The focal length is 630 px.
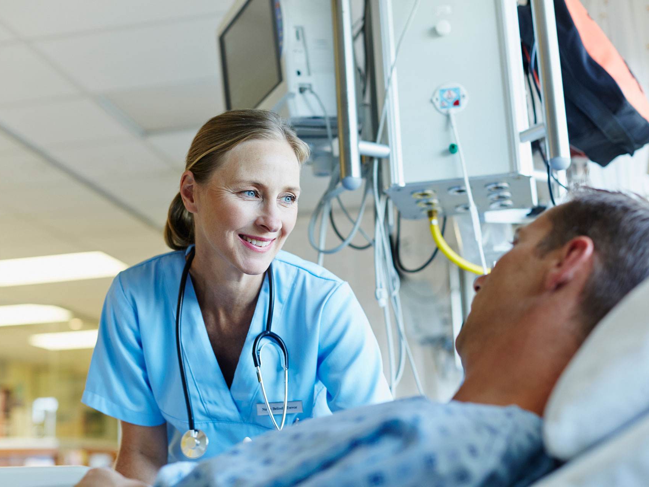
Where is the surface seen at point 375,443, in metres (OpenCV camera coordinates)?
(0.04, 0.17, 0.53)

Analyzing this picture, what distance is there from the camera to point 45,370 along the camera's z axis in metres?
8.81

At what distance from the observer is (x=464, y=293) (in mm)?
3415

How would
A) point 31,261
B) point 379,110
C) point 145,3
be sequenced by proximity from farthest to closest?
point 31,261, point 145,3, point 379,110

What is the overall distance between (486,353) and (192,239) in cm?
86

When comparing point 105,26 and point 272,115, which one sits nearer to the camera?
point 272,115

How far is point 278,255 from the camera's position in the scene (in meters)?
1.33

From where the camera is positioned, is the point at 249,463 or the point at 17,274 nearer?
the point at 249,463

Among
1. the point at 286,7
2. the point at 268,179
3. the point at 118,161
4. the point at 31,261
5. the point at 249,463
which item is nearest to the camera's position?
the point at 249,463

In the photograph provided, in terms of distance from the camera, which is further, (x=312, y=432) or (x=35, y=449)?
(x=35, y=449)

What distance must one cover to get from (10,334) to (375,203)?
7150 millimetres

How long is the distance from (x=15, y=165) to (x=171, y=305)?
280cm

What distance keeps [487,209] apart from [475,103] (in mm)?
296

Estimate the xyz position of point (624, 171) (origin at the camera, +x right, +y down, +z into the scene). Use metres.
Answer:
(1.03, -0.25, 2.14)

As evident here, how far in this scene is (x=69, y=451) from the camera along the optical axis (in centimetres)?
642

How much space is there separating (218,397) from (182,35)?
5.97 ft

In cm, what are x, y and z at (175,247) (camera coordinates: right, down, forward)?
(-33, 1, 143)

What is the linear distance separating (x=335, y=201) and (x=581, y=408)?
401 cm

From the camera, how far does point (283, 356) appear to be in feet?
3.96

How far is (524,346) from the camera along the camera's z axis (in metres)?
0.68

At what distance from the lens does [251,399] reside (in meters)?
1.20

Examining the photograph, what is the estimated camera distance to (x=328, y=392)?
49.7 inches

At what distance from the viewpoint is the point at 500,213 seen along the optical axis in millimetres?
1795
